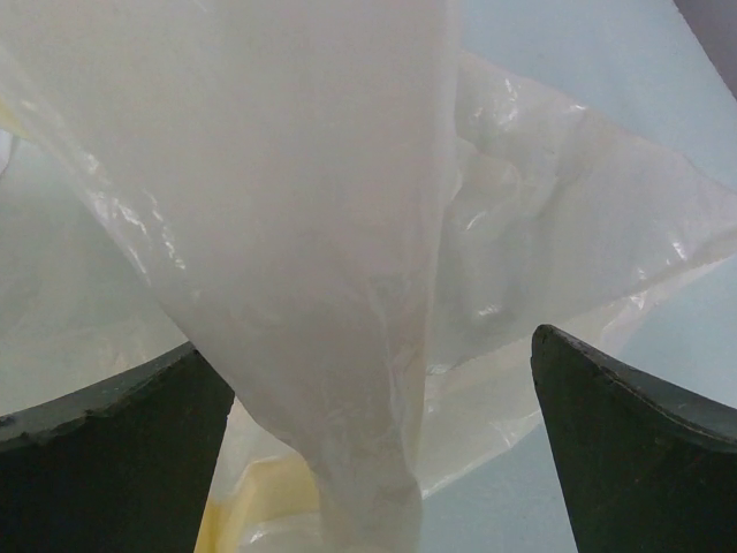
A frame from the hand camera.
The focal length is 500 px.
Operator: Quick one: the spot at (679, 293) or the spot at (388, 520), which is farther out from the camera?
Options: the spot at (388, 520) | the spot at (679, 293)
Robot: the spot at (679, 293)
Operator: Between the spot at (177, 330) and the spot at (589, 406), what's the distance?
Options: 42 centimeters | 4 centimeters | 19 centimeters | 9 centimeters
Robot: 19 centimeters
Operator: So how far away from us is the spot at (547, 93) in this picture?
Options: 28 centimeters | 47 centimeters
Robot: 28 centimeters
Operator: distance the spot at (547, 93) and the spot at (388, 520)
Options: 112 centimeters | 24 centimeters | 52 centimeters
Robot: 24 centimeters
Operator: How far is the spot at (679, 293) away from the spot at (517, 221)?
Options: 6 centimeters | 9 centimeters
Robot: 9 centimeters
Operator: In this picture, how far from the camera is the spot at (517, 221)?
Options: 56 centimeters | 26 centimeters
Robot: 26 centimeters
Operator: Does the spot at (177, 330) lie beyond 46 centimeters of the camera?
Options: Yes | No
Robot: No
